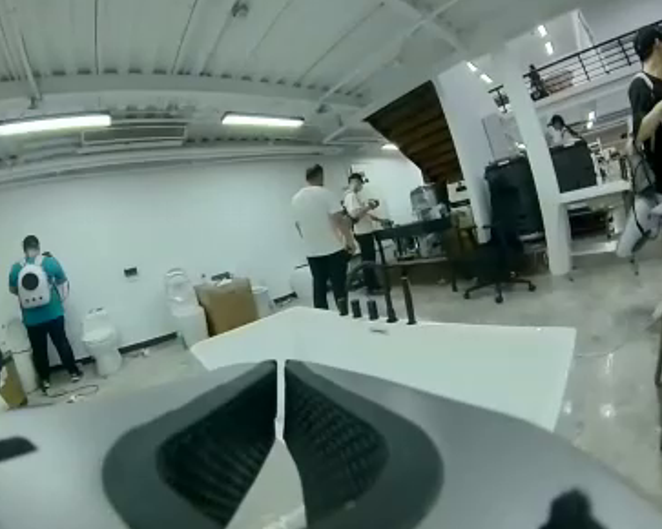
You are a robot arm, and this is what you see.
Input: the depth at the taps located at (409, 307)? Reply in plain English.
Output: From the lens, the taps located at (409, 307) is about 1.15 m away.
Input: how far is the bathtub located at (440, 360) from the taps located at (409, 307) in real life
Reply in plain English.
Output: The taps located at (409, 307) and the bathtub located at (440, 360) are 0.24 m apart.
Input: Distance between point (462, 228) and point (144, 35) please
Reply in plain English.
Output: The distance from point (462, 228) to point (144, 35) is 3.71 m.
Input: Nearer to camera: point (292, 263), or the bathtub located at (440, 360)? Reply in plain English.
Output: The nearer to the camera, of point (292, 263) and the bathtub located at (440, 360), is the bathtub located at (440, 360).
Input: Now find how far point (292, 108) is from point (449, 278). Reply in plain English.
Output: The Euclidean distance from point (449, 278) to point (292, 108) measures 3.39 m.
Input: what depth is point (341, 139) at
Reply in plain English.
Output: Point (341, 139) is at a depth of 4.97 m.
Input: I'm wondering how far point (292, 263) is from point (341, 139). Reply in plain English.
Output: Straight-line distance, point (341, 139) to point (292, 263): 2.55 m.
